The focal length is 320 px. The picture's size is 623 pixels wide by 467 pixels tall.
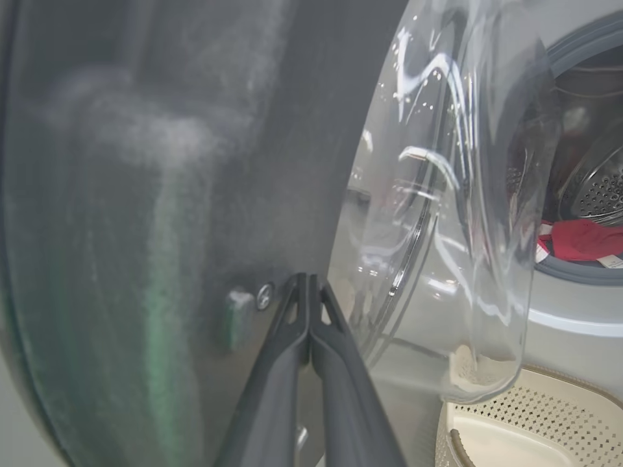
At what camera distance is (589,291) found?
354 millimetres

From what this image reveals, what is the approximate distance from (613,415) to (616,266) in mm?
197

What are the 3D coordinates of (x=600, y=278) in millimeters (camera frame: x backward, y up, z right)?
(-352, -50, 318)

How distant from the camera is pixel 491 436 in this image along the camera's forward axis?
0.46m

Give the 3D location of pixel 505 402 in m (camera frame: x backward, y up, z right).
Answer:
(-0.453, -0.237, 0.272)

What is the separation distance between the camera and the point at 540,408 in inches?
16.99

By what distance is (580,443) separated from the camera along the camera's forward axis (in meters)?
0.43

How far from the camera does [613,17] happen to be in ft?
0.84

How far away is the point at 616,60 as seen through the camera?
10.66 inches

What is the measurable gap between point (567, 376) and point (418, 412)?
20.5 centimetres

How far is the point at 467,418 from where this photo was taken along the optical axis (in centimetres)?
47.8

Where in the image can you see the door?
[146,194]

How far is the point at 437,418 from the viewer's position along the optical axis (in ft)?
1.59

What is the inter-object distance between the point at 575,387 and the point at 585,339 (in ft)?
0.26
